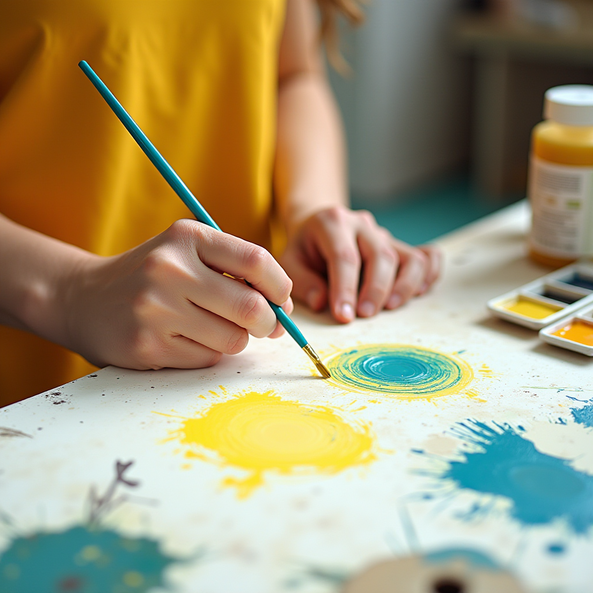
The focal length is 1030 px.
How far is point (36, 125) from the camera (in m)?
0.534
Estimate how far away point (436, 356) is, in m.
0.485
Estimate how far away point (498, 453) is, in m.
0.410
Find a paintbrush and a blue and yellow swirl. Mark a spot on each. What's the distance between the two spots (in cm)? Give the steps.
Paintbrush: pixel (190, 200), depth: about 46.8 cm
Blue and yellow swirl: pixel (399, 371), depth: about 47.1 cm
Difference in the image plane: about 12.3 cm
Depth difference = 47.1 - 46.8 = 0.3 cm
Straight-line distance = sqrt(difference in the image plane^2 + depth difference^2) = sqrt(12.3^2 + 0.3^2) = 12.3 cm
